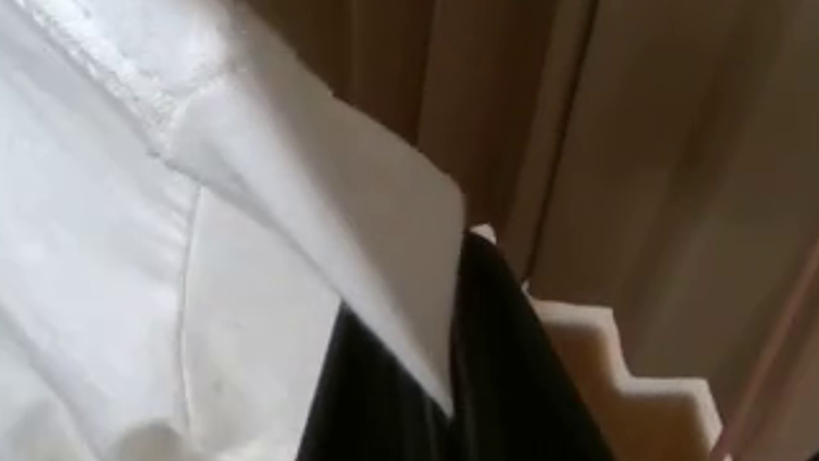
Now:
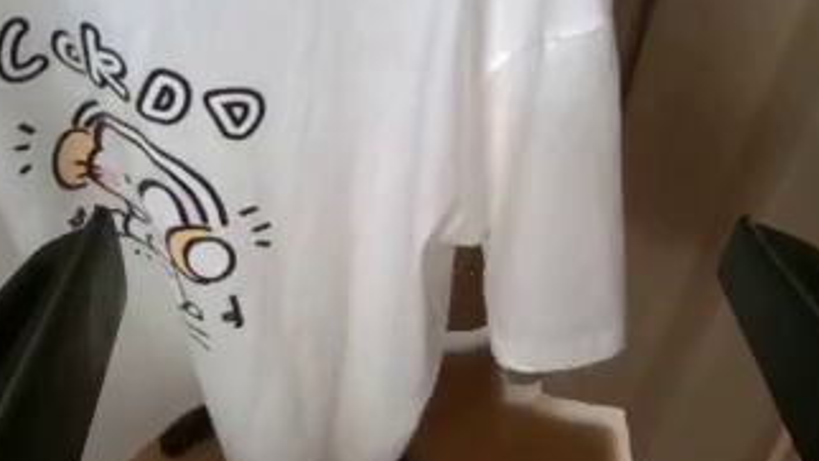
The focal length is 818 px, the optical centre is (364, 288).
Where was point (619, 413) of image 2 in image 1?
[606, 312]
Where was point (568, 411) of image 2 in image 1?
[558, 312]
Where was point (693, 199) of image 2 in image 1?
[681, 85]
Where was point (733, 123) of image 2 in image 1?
out of view
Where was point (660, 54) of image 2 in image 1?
out of view
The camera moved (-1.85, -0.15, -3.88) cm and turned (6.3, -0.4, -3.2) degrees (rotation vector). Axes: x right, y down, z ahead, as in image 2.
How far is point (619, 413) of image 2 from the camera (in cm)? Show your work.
In image 1: (606, 312)
Lens distortion: small
Without the rotation = (606, 312) rotated by (-6.3, 0.4, 3.2) degrees = (610, 417)
Parallax in x = 610 - 619 = -9 px, too small to triangulate
Depth ≈ 129.8 cm
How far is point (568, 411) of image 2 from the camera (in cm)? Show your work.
In image 1: (558, 312)
Lens distortion: small
Without the rotation = (558, 312) rotated by (-6.3, 0.4, 3.2) degrees = (562, 414)
Parallax in x = 562 - 568 = -6 px, too small to triangulate
Depth ≈ 130.9 cm
